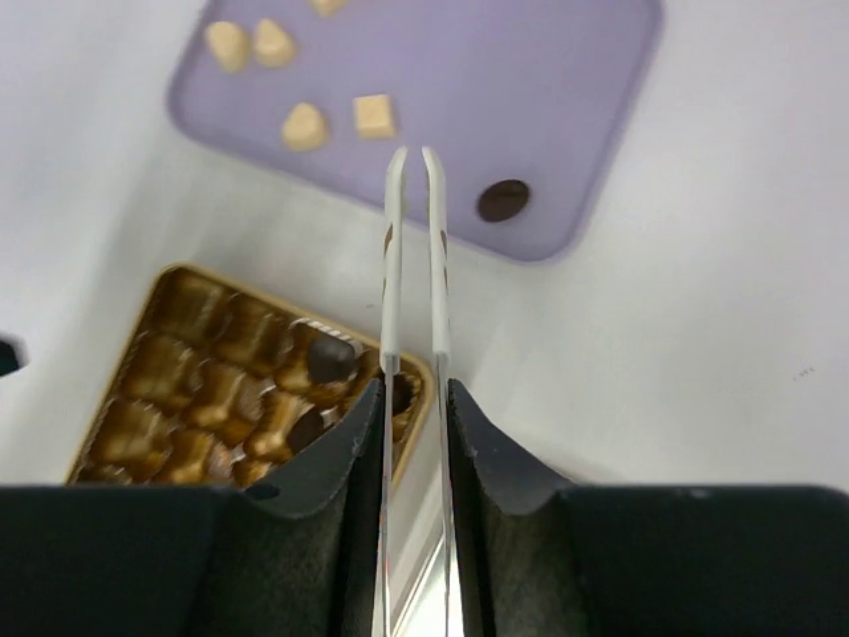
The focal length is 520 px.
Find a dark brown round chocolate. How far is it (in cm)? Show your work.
Position in the image: (502, 199)
Endpoints: (479, 213), (528, 188)
Span in the image = sqrt((528 - 479)^2 + (213 - 188)^2) = 55 px
True span ≈ 3.6 cm
Depth = focal length * true span / span in the image = 520 * 3.6 / 55 = 34.0 cm
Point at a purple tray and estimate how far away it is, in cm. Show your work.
Position in the image: (520, 89)
Endpoints: (182, 130), (618, 130)
Span in the image = 618 - 182 = 436 px
True span ≈ 30.9 cm
Depth = focal length * true span / span in the image = 520 * 30.9 / 436 = 36.9 cm
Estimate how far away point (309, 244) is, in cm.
36.0
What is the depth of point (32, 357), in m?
0.367
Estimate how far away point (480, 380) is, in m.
0.342
